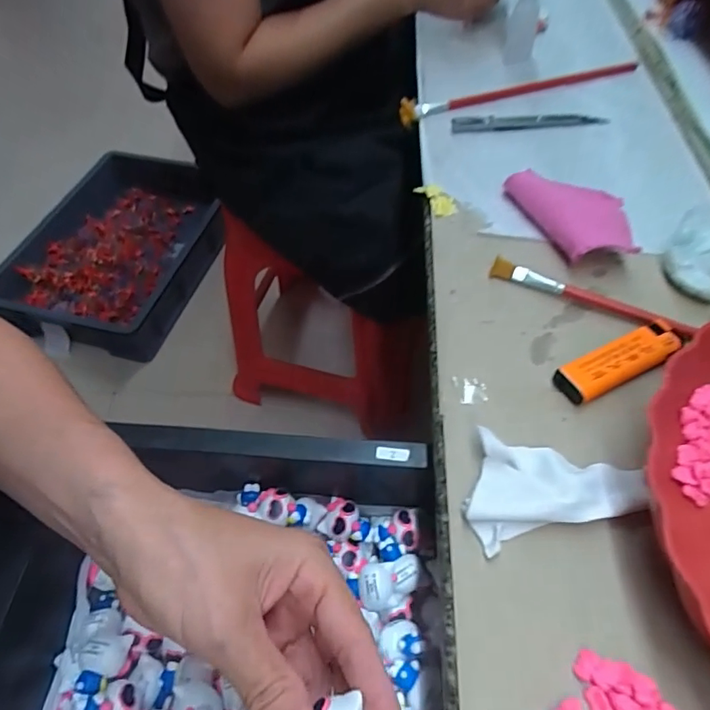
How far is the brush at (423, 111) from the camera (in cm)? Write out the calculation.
Edge pixels: (399, 111), (632, 72)
True span across the view ≈ 22.6 cm
Span in pixels = √((632 − 399)² + (111 − 72)²) = 236 px
Focal length ≈ 520 px
Distance from the camera = focal length × true span ÷ span in pixels = 520 × 22.6 ÷ 236 = 49.8 cm
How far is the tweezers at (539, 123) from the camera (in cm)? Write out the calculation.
Edge pixels: (450, 125), (608, 119)
True span across the view ≈ 14.4 cm
Span in pixels = √((608 − 450)² + (125 − 119)²) = 158 px
Distance from the camera = focal length × true span ÷ span in pixels = 520 × 14.4 ÷ 158 = 47.4 cm
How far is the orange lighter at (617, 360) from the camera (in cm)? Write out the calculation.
Edge pixels: (560, 392), (676, 334)
True span across the view ≈ 7.6 cm
Span in pixels = √((676 − 560)² + (392 − 334)²) = 130 px
Distance from the camera = focal length × true span ÷ span in pixels = 520 × 7.6 ÷ 130 = 30.4 cm
